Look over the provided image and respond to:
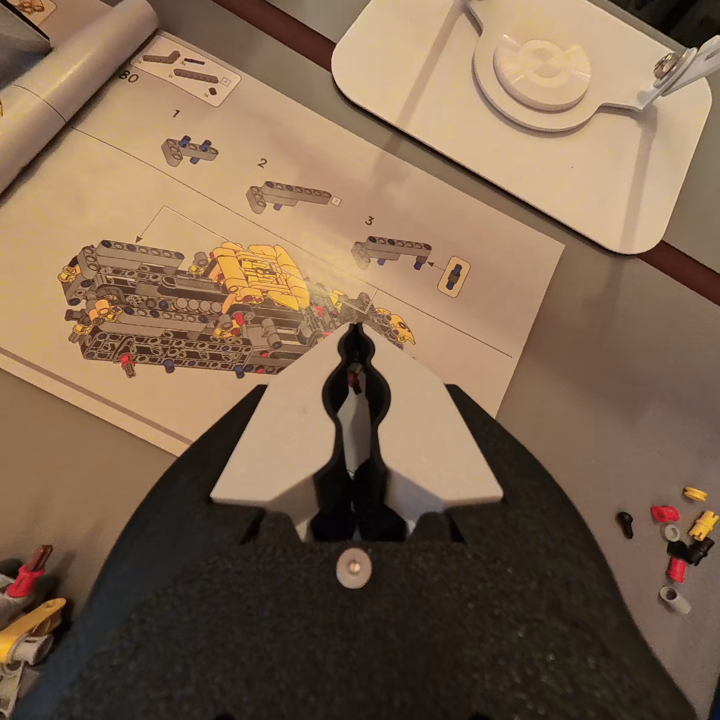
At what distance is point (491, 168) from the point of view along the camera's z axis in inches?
6.96

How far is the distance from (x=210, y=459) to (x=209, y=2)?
0.265 metres

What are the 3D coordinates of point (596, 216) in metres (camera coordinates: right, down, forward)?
(0.140, -0.085, 0.179)

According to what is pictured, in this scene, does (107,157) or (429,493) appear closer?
(429,493)

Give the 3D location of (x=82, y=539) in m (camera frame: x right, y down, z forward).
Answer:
(-0.117, 0.076, 0.127)

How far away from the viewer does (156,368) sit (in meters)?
0.140

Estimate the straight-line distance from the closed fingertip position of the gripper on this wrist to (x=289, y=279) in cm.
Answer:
4.4

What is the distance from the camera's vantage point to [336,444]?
7.6cm

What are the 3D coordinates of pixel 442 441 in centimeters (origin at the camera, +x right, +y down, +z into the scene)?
(2.1, 2.1, 7.7)

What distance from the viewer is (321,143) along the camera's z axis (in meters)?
0.169

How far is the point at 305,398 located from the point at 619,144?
0.252 m

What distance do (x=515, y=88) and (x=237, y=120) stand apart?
16.2cm

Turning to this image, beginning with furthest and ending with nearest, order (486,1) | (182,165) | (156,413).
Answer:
1. (486,1)
2. (182,165)
3. (156,413)

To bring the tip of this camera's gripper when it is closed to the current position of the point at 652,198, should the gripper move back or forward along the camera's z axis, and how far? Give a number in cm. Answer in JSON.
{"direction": "forward", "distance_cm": 3.3}

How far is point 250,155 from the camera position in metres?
0.163

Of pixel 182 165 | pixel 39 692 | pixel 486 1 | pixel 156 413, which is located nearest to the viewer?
pixel 39 692

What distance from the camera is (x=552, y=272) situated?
17.2 centimetres

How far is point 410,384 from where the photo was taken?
9.6 centimetres

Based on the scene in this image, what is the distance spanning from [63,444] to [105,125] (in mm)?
159

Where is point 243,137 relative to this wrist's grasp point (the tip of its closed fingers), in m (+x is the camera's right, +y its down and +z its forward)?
(-0.062, -0.106, 0.012)

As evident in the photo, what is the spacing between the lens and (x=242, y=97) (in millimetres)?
168

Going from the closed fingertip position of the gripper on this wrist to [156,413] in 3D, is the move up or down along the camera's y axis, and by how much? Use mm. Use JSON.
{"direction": "down", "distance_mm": 39}

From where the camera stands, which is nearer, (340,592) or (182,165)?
(340,592)

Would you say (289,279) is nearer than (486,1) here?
Yes

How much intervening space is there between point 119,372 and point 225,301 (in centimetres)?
5.6

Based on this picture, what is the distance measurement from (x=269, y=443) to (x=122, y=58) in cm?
21.9

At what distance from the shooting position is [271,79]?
17.5 cm
